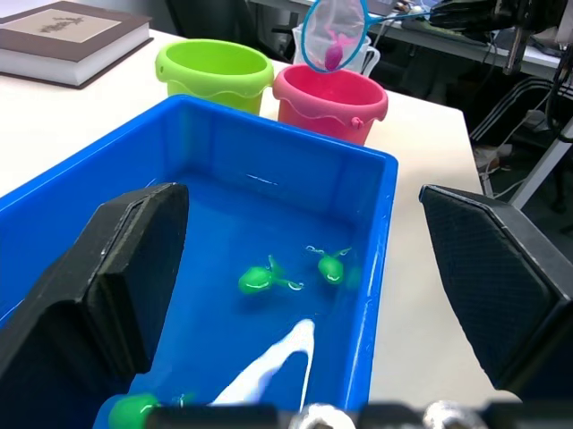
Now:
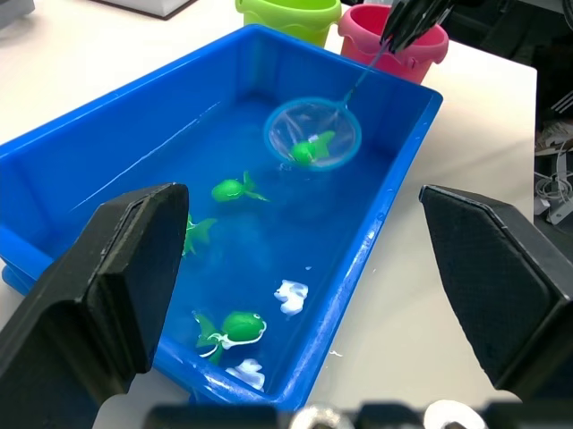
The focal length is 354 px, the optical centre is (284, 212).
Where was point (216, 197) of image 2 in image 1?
hidden
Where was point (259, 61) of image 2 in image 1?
[189, 134]
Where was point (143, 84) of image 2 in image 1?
[40, 188]
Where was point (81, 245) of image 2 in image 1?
on the gripper
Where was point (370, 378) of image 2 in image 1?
out of view
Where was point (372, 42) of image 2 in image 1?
[310, 104]
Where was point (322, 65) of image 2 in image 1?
[262, 134]
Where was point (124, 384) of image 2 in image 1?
on the gripper
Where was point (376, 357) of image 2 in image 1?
out of view
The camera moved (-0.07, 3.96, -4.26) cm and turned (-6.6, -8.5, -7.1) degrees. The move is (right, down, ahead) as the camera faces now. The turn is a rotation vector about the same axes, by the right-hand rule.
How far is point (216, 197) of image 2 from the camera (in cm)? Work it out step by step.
Match in image 1: hidden, so can't triangulate
Estimated depth: about 26.6 cm
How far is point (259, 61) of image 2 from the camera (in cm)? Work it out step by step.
Match in image 1: (189, 134)
Lens distortion: small
Corrected for the turn = (189, 134) rotated by (6.6, 8.5, 7.1) degrees = (254, 85)
Parallax in y = 85 - 61 = 24 px
Pixels from centre = 85 - 212 = -127 px
Depth = (focal length * move down - pixels from centre * move ahead) / parallax = (354 * 3.96 - (-127) * (-4.26)) / 24 = (1401.84 - 541.02) / 24 = 860.82 / 24 = 35.9 cm
